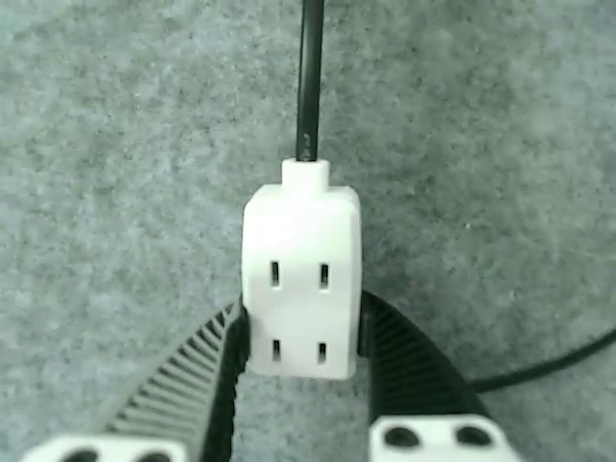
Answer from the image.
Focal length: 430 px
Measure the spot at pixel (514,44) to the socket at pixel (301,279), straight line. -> 4.2 inches.
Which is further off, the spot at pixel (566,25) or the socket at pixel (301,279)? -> The spot at pixel (566,25).
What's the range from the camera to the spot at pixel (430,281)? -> 5.7 inches.
